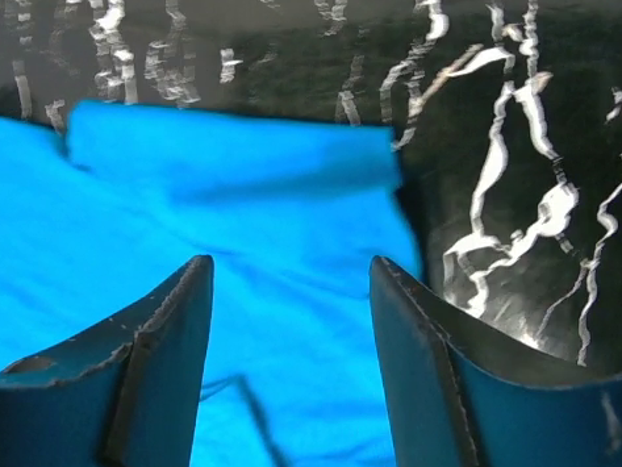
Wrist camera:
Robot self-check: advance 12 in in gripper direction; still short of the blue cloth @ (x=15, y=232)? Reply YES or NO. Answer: NO
